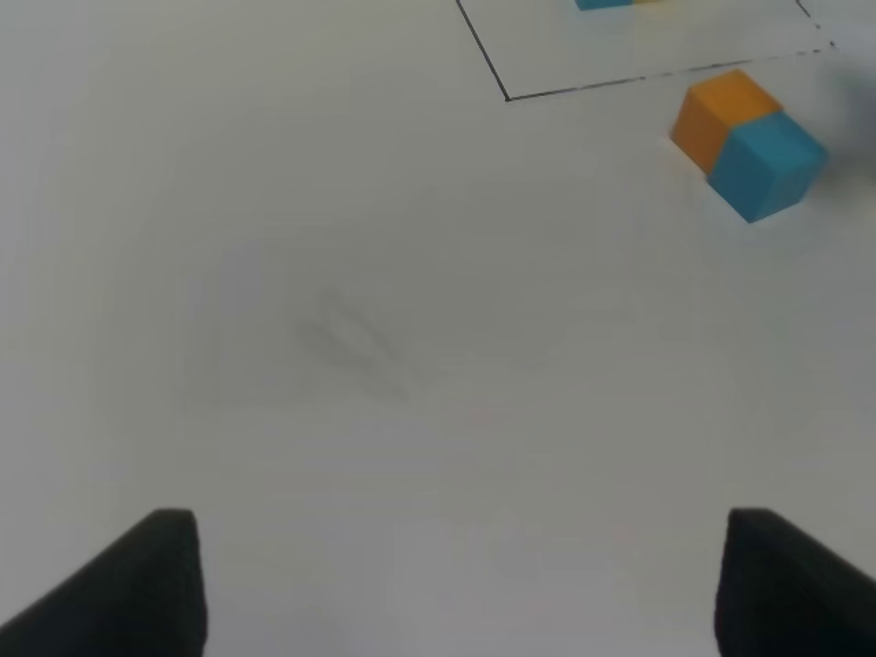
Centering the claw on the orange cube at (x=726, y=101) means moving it 0.158 metres to the right and 0.011 metres up.
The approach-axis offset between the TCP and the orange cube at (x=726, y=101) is 0.385 metres.
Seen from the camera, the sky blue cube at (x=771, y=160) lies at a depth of 0.445 metres.
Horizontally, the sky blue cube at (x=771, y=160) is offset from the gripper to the right.
